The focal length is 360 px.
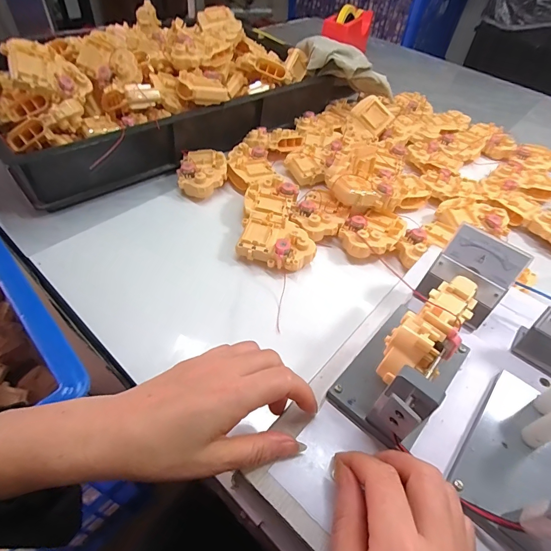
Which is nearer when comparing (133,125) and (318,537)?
(318,537)

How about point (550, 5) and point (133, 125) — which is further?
point (550, 5)

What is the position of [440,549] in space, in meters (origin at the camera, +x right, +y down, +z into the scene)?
(0.084, 0.140, 0.183)

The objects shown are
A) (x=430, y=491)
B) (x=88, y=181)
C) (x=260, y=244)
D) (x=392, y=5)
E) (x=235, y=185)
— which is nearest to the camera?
(x=430, y=491)

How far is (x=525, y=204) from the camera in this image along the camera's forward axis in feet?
1.83

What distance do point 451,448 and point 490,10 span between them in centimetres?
205.5

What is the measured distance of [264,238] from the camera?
0.45 meters

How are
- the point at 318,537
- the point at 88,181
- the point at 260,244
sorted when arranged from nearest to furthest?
the point at 318,537, the point at 260,244, the point at 88,181

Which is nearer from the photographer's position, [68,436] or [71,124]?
[68,436]

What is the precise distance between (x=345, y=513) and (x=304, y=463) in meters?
0.05

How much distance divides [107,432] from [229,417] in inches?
2.79

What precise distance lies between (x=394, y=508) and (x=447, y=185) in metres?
0.52

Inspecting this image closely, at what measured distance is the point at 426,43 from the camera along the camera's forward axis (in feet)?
6.00

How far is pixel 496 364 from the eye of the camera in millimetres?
317

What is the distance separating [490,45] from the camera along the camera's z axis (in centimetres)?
164.1

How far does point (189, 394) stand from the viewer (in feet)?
0.75

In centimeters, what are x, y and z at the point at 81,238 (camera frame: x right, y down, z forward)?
(-25.1, -4.7, 46.6)

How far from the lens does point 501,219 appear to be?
0.53 meters

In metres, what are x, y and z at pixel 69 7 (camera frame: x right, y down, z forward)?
(-0.955, -1.241, 1.668)

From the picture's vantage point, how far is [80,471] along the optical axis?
20.6 cm

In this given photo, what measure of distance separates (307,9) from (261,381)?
7.465 feet

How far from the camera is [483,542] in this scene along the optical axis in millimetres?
230

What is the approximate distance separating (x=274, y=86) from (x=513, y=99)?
65.7 centimetres
